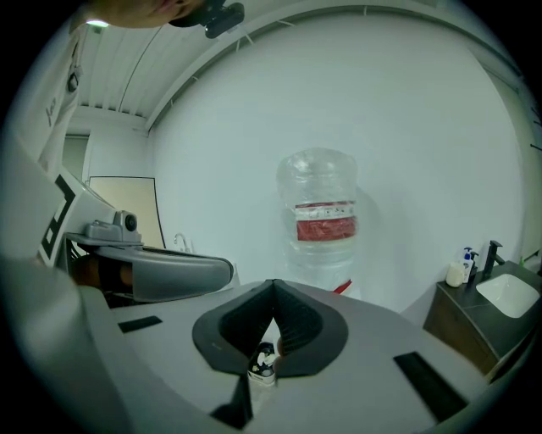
Is the red label at (326,225) nearer to the point the photo was taken from than pixel (228,129)? Answer yes or no.
Yes

So how far away from us is pixel (235,130) in this picture, in centimeters?
70.6 cm

How far from the camera would you say pixel (220,141) is, in centimeters?
76.4 cm

So how far away from us is pixel (323,164) in this picture, in centimeters?
32.2 cm

In three-dimensional space, how far apart are the red label at (326,225) and pixel (201,163), in centimeters?
97.2 cm

What's the range from the camera to pixel (340,172), in centimeters?
31.8 cm

From this vantage point, how far off is pixel (201,163), in centimeters?
86.8 cm

What's the distance from my viewpoint to pixel (231,191), in centimeters?
75.1 cm

